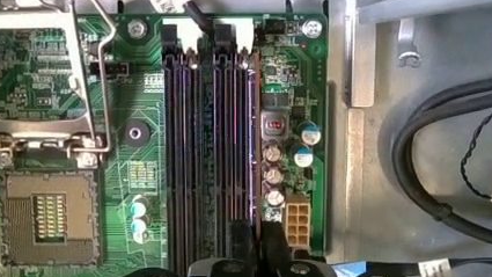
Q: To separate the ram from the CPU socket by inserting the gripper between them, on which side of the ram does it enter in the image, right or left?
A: left
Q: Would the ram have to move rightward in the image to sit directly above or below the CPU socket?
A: no
